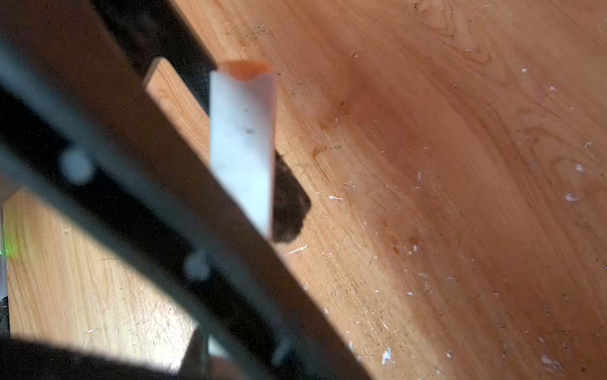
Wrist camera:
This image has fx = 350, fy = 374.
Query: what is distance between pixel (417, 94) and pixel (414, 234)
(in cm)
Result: 9.0 cm
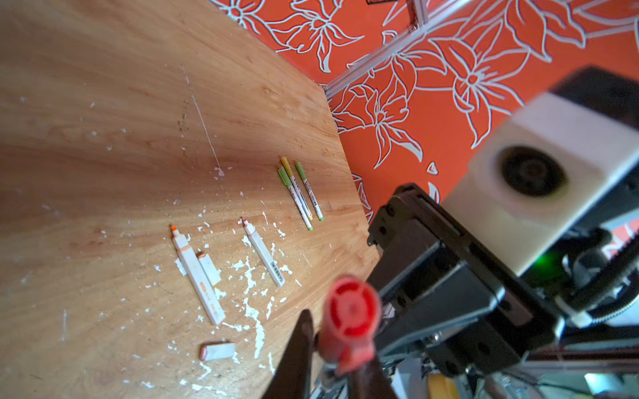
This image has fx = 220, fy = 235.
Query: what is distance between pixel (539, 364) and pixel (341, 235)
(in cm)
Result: 63.7 cm
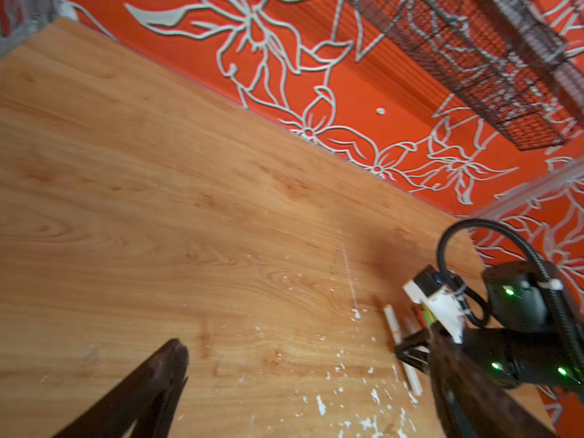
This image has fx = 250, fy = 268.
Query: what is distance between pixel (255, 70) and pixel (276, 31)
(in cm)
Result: 7.9 cm
